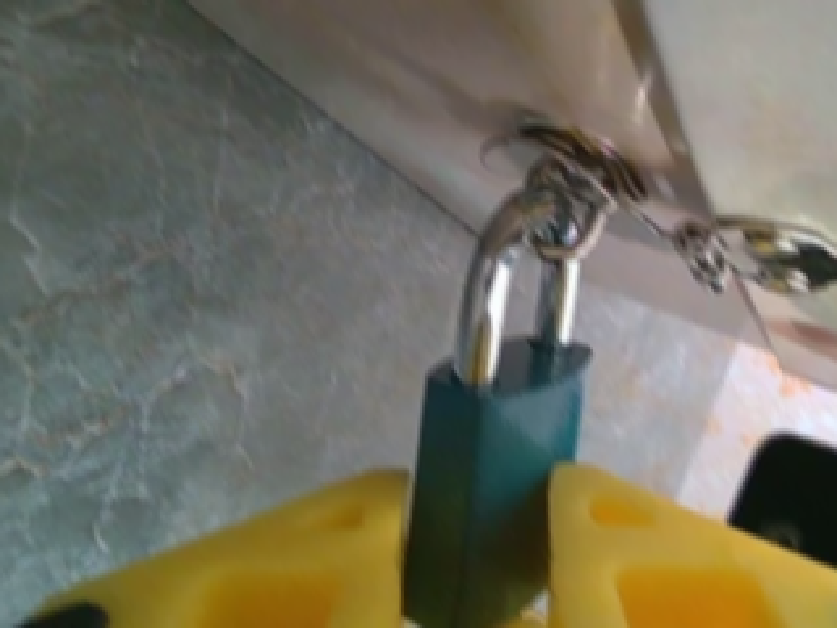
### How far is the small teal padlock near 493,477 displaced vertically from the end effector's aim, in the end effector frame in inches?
Estimate: 0.4 inches up.

